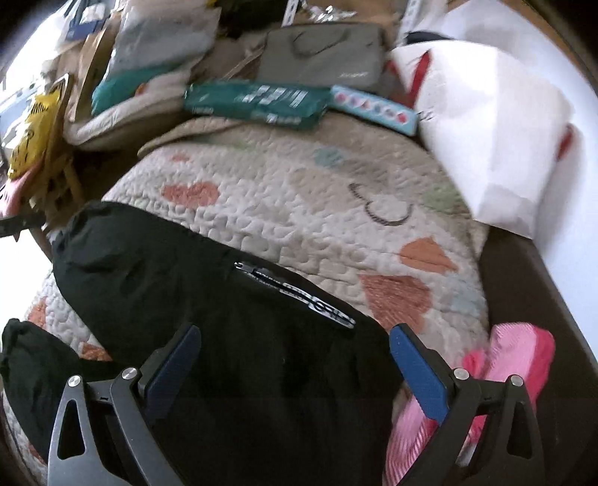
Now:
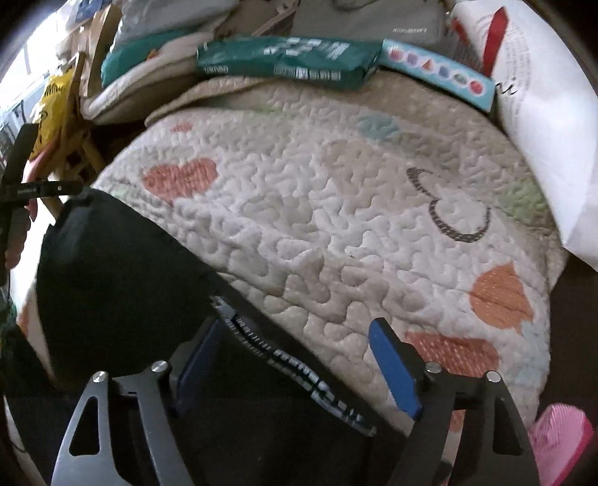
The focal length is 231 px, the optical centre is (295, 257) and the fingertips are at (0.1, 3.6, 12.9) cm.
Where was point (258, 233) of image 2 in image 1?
[261, 224]
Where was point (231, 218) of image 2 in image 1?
[242, 217]
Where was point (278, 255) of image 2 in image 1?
[274, 236]
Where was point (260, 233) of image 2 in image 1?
[263, 224]
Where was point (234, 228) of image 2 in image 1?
[245, 223]
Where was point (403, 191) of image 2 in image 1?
[346, 198]
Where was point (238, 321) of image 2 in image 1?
[257, 272]
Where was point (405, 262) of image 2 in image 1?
[350, 239]
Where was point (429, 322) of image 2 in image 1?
[370, 267]
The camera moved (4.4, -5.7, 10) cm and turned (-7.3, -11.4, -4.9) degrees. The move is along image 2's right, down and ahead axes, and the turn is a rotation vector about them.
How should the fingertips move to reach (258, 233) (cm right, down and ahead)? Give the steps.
Same point in image 1: (261, 224)
Lens distortion: small
Corrected for the turn = (261, 224) rotated by (7.3, 11.4, 4.9) degrees = (311, 193)
Parallax in x = 311 - 258 = 53 px
Pixels from centre = 311 - 295 = 16 px
Depth = (focal length * move right - pixels from centre * move ahead) / parallax = (231 * 4.4 - 16 * 10) / 53 = (1016.4 - 160) / 53 = 856.4 / 53 = 16.2 cm
Right of the camera = (x - centre x) * depth / focal length = (258 - 295) * 16.2 / 231 = -2.6 cm
Down from the camera = (y - centre y) * depth / focal length = (233 - 257) * 16.2 / 231 = -1.7 cm
From the fingertips = (right, down, depth) - fingertips = (-2.6, -1.7, 16.2) - (0.1, 3.6, 12.9) = (-2.7, -5.3, 3.3) cm
Between the fingers? no
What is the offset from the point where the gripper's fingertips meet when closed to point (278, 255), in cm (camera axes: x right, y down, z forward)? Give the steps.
Same point in image 1: (274, 236)
Lens distortion: small
Corrected for the turn = (274, 236) rotated by (7.3, 11.4, 4.9) degrees = (323, 206)
Parallax in y = 206 - 255 = -49 px
Pixels from centre = 206 - 257 = -51 px
Depth = (focal length * move down - pixels from centre * move ahead) / parallax = (231 * (-5.7) - (-51) * 10) / (-49) = (-1316.7 - (-510)) / (-49) = -806.7 / (-49) = 16.5 cm
Right of the camera = (x - centre x) * depth / focal length = (278 - 295) * 16.5 / 231 = -1.2 cm
Down from the camera = (y - centre y) * depth / focal length = (255 - 257) * 16.5 / 231 = -0.1 cm
From the fingertips = (right, down, depth) - fingertips = (-1.2, -0.1, 16.5) - (0.1, 3.6, 12.9) = (-1.3, -3.7, 3.6) cm
Between the fingers? no
